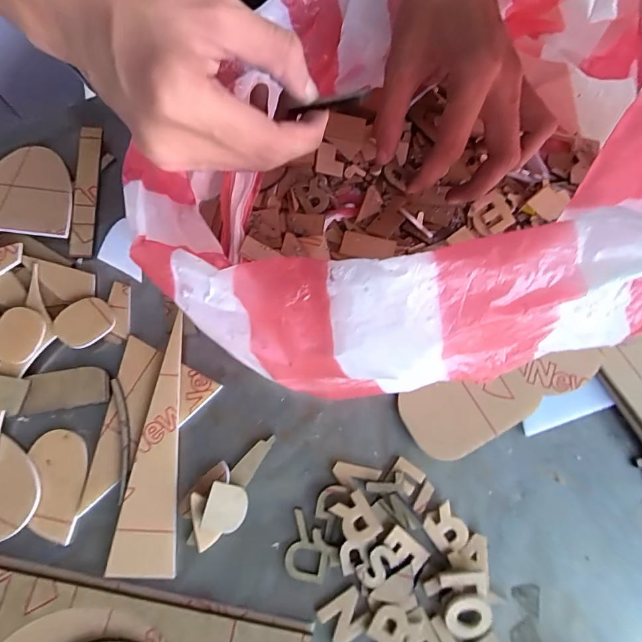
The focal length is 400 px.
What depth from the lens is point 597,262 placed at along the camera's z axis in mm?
137

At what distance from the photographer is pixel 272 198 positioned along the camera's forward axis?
292mm

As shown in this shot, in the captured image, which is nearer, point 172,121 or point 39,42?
point 172,121

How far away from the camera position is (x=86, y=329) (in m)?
0.28

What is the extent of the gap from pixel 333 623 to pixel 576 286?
24.5cm

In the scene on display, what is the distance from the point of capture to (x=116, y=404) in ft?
0.88

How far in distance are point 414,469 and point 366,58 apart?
290 mm

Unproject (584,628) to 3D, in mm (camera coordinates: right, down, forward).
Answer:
(169, 197, 254)

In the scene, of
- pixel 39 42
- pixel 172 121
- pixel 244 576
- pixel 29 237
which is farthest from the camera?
pixel 29 237

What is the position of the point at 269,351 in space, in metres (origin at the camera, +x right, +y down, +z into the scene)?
(-0.025, 0.015, 0.191)

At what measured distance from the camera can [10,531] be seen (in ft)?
0.81

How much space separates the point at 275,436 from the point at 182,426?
0.07 meters

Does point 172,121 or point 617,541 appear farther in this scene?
point 617,541

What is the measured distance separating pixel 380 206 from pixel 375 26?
0.394 feet

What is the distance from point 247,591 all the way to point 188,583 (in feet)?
0.12

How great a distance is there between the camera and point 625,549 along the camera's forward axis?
26.5 cm

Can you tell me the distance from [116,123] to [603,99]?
0.40 meters

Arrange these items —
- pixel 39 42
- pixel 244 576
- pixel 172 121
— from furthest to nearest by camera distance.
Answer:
pixel 244 576 > pixel 39 42 > pixel 172 121

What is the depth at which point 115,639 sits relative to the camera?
23.8 cm

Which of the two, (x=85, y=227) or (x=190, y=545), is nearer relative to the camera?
(x=190, y=545)

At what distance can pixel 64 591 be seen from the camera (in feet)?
0.79

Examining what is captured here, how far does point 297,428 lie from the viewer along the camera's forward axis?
27.7 cm

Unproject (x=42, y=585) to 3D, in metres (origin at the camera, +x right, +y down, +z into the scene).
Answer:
(-0.170, 0.161, 0.241)
